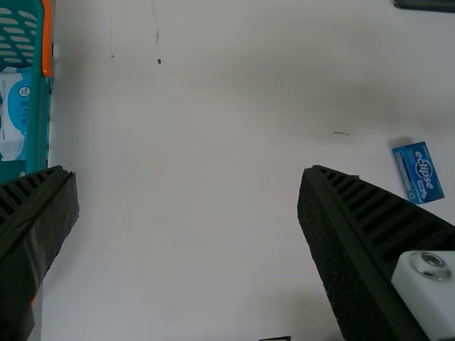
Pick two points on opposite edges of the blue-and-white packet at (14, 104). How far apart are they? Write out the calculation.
Physical span ≈ 14.1 cm
Edges: (14, 67), (14, 159)
Span in the image = 159 - 67 = 92 px
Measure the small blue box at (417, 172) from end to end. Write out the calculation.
Physical span ≈ 7.3 cm
Edges: (408, 145), (427, 201)
Span in the image = √((427 - 408)² + (201 - 145)²) = 59 px
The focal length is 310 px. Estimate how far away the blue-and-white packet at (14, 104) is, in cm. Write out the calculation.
Depth = focal length × physical span / span in the image = 310 × 14.1 / 92 = 47.5 cm
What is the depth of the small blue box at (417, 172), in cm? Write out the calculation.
Depth = focal length × physical span / span in the image = 310 × 7.3 / 59 = 38.4 cm
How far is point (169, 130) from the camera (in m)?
0.377
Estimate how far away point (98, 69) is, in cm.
37.9
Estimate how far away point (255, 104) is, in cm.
39.9
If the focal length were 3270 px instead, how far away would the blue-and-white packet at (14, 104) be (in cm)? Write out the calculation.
Depth = focal length × physical span / span in the image = 3270 × 14.1 / 92 = 501.2 cm
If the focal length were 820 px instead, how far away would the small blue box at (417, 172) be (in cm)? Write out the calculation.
Depth = focal length × physical span / span in the image = 820 × 7.3 / 59 = 101.5 cm
